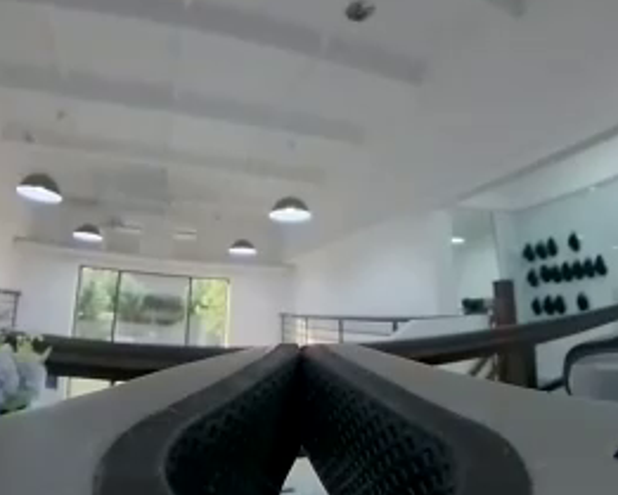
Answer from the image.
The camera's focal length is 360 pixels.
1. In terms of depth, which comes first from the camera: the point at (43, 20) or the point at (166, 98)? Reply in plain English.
Should be the point at (43, 20).
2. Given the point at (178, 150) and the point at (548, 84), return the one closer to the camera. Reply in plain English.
Closer: the point at (548, 84)
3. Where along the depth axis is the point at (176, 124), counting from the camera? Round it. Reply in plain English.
The depth is 4.4 meters.
